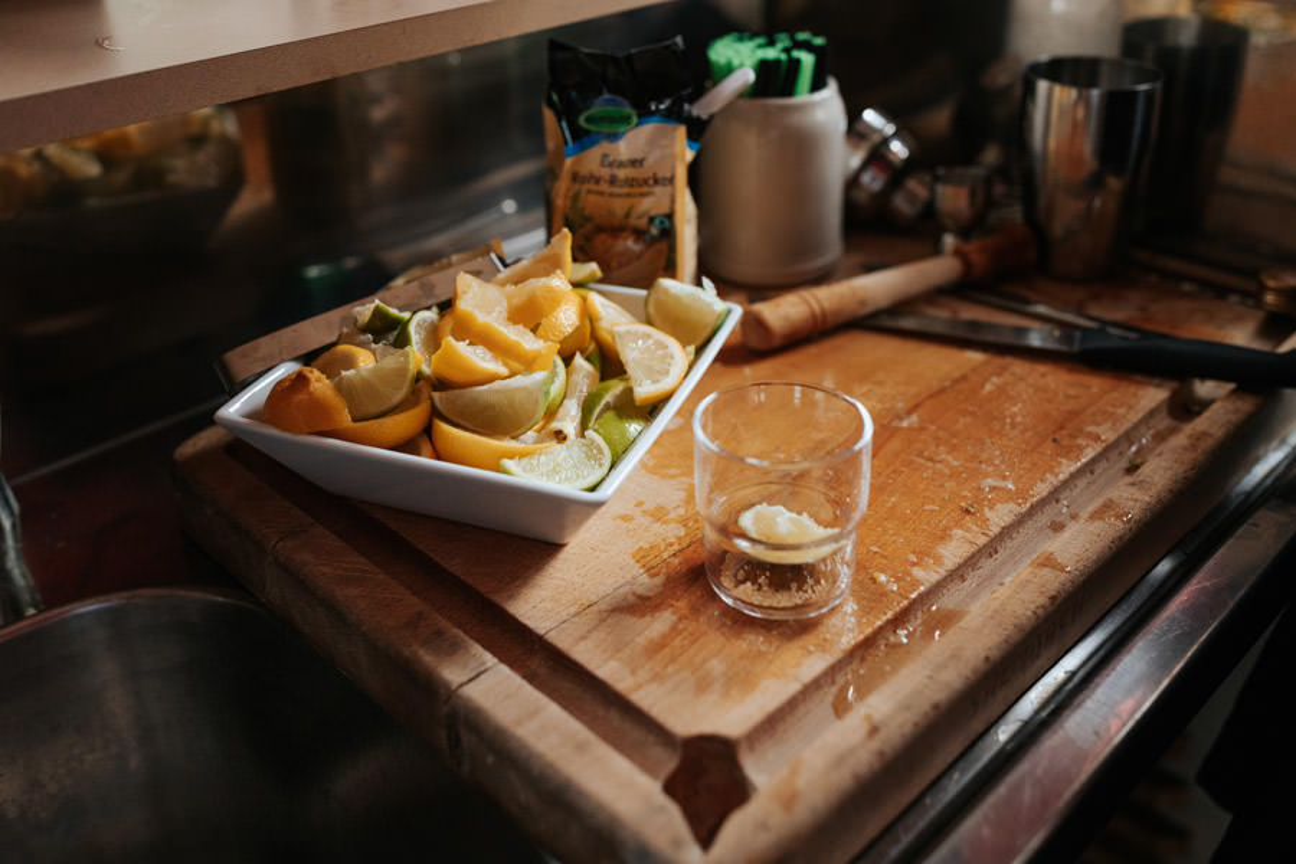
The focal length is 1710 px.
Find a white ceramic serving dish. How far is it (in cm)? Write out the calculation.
Pixel: (448, 475)
Endpoints: (219, 424), (651, 445)
Span in the image = √((651 - 219)² + (445 - 424)²) = 433 px
Physical span ≈ 20.3 cm
Distance from the camera = focal length · physical span / span in the image = 1710 · 20.3 / 433 = 80.2 cm
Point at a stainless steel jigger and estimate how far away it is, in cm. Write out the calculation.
Pixel: (959, 202)
Endpoints: (949, 251), (968, 166)
Span in the image = √((968 - 949)² + (251 - 166)²) = 87 px
Physical span ≈ 5.9 cm
Distance from the camera = focal length · physical span / span in the image = 1710 · 5.9 / 87 = 116.0 cm
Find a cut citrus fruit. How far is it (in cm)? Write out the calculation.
Pixel: (478, 447)
Endpoints: (432, 439), (553, 445)
Span in the image = √((553 - 432)² + (445 - 439)²) = 121 px
Physical span ≈ 5.7 cm
Distance from the camera = focal length · physical span / span in the image = 1710 · 5.7 / 121 = 80.6 cm
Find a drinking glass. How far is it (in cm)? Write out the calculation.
Pixel: (782, 494)
Endpoints: (782, 382), (782, 618)
Span in the image = 618 - 382 = 236 px
Physical span ≈ 11.0 cm
Distance from the camera = focal length · physical span / span in the image = 1710 · 11.0 / 236 = 79.7 cm
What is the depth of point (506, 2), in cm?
86.8
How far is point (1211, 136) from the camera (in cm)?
110.3
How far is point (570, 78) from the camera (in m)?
0.97
